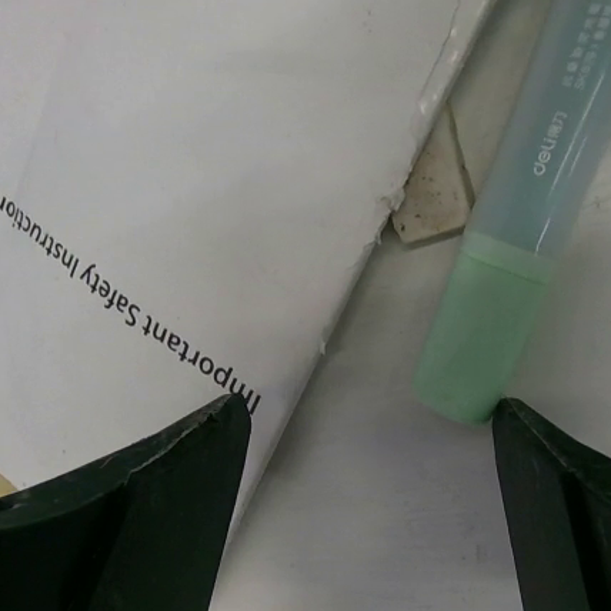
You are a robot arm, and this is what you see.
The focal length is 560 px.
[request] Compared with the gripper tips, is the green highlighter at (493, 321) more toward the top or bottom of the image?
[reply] Top
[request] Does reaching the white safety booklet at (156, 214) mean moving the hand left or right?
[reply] Left
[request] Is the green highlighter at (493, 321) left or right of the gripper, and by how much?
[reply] Right: 3.0 centimeters
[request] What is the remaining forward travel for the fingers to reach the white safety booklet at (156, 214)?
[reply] 6.8 centimeters
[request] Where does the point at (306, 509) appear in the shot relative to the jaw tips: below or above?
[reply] Below
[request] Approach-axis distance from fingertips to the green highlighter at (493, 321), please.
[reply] 0.8 centimeters
